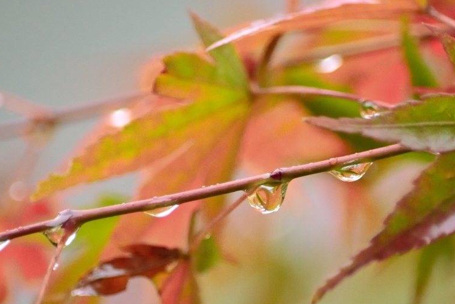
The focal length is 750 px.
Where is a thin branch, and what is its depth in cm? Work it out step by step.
Pixel: (316, 93)
Opposite edges: (254, 88), (393, 105)
Span in pixels = √((393 - 254)² + (105 - 88)²) = 140 px
Actual span ≈ 2.0 cm
Depth = focal length × actual span / span in pixels = 750 × 2.0 / 140 = 10.7 cm
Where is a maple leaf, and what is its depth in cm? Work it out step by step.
Pixel: (171, 125)
Opposite edges: (33, 196), (242, 64)
Span in pixels = √((242 - 33)² + (196 - 64)²) = 247 px
Actual span ≈ 3.7 cm
Depth = focal length × actual span / span in pixels = 750 × 3.7 / 247 = 11.2 cm
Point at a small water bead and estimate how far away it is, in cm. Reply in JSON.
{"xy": [267, 197], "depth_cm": 8.9}
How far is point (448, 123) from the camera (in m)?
0.087
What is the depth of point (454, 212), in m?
0.085
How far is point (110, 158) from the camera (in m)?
0.107
